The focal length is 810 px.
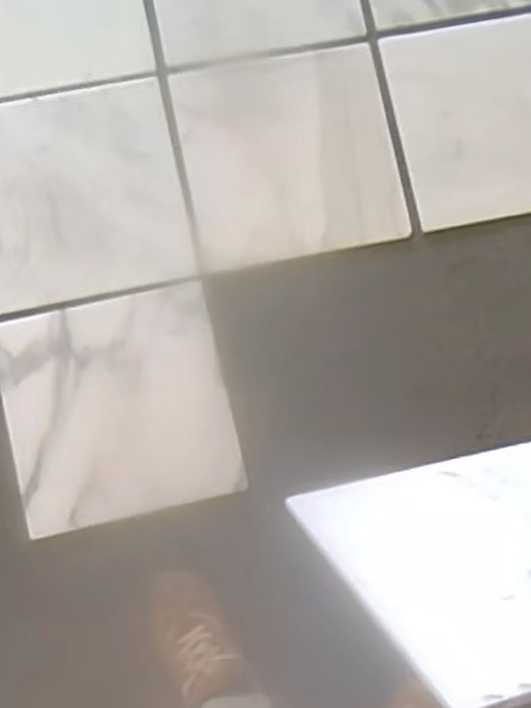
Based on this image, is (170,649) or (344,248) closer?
(170,649)

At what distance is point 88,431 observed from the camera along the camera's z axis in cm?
109.3

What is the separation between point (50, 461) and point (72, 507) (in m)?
0.069

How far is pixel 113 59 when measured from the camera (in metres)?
1.165

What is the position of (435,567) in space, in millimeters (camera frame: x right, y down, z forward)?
(146, 183, 681)

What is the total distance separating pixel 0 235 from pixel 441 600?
771mm

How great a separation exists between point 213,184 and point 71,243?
0.212m

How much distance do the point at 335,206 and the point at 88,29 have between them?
429 mm

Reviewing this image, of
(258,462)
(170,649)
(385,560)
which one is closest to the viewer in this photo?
(385,560)

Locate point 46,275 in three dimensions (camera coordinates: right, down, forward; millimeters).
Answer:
(-297, -106, 1113)

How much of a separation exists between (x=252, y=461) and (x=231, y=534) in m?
0.102

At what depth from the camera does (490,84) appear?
1.175 meters

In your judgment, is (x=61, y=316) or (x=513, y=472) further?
(x=61, y=316)

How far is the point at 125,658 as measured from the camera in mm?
1045

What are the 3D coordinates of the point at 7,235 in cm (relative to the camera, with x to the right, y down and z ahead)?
(-34.9, -16.0, 111.2)

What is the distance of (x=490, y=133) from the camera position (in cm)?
118.2

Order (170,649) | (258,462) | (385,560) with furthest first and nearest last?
(258,462) > (170,649) > (385,560)

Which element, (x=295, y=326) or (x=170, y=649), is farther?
(x=295, y=326)

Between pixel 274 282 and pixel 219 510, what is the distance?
32.1cm

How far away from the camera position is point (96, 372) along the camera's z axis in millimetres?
1107

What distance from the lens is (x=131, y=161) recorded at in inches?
44.82

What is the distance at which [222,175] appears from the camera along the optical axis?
1.140 m

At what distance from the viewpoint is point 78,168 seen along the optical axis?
44.34 inches
